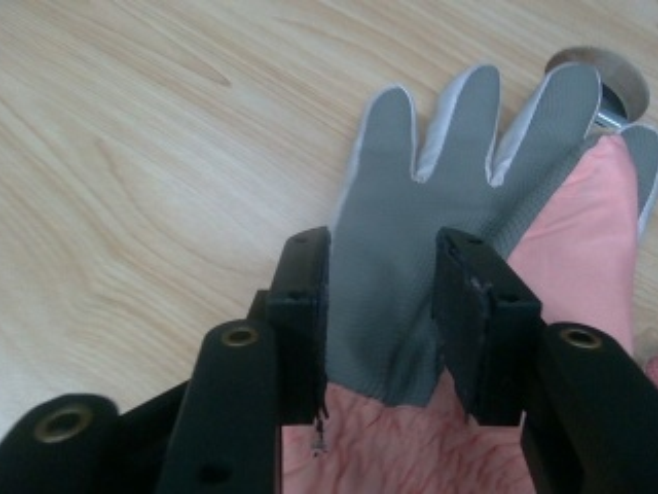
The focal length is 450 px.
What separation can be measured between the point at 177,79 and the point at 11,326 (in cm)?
12.4

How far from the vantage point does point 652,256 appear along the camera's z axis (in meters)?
0.177

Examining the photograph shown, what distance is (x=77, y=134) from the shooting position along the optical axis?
0.194 metres

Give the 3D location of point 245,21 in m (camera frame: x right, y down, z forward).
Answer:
(-0.041, -0.112, 0.222)

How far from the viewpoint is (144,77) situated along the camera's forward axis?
207 millimetres

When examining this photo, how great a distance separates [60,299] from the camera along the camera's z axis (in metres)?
0.166

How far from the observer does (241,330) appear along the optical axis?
72mm

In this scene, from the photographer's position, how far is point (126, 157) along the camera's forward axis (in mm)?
191

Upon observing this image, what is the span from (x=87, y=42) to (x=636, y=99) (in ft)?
0.866

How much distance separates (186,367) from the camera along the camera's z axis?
0.158 metres

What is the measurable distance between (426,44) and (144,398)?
0.653 feet

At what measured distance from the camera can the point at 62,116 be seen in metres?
0.198

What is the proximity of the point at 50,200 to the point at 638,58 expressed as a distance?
280 millimetres

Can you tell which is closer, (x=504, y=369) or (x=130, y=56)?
(x=504, y=369)

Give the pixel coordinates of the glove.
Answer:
(418, 175)

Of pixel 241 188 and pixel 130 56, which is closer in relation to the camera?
pixel 241 188

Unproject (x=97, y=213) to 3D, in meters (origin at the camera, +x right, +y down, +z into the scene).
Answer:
(-0.093, -0.014, 0.180)

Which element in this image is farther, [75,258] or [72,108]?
[72,108]
